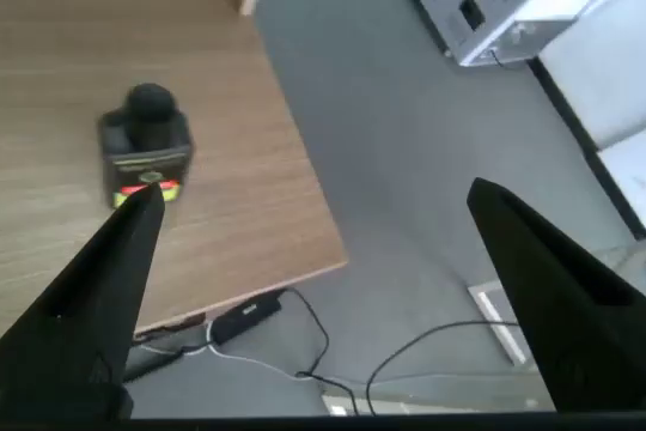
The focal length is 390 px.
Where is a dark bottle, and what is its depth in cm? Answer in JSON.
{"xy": [142, 145], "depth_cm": 26.2}
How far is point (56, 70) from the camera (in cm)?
36.5
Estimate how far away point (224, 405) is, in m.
1.011
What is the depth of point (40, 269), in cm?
30.5
